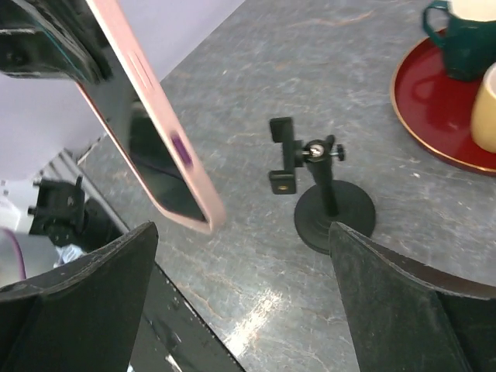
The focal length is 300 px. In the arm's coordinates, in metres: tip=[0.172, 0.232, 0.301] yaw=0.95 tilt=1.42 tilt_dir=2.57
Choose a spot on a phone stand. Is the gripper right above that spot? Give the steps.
Phone stand: pixel (325, 187)
Where the gripper would land: (322, 314)
Error right in the picture ≈ 0.033 m
Error up in the picture ≈ 0.118 m
Picture right, in the arm's axes = (cos(yaw), sin(yaw)) = (cos(0.95), sin(0.95)) = (0.582, 0.813)
Picture up, in the arm's axes = (-sin(yaw), cos(yaw)) = (-0.813, 0.582)
Move = error right × picture right + error up × picture up = 0.033 × (0.582, 0.813) + 0.118 × (-0.813, 0.582) = (-0.077, 0.096) m
New position = tip + move = (0.172, 0.232) + (-0.077, 0.096) = (0.095, 0.328) m
Distance to move = √((-0.077)² + 0.096²) = 0.123 m
Lined up (within 0.02 m)? 0.123 ≥ 0.02, so no
